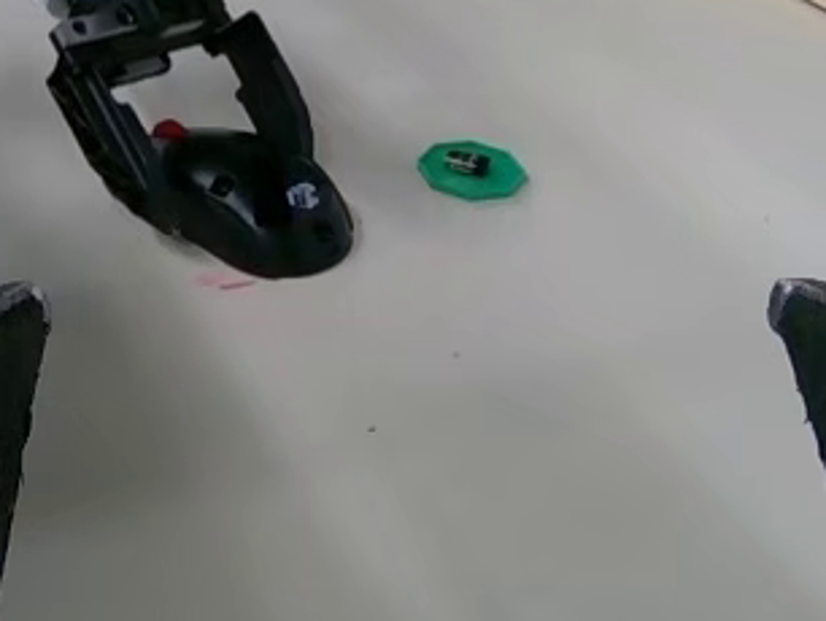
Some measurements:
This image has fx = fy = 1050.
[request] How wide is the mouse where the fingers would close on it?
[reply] roughly 6.6 centimeters
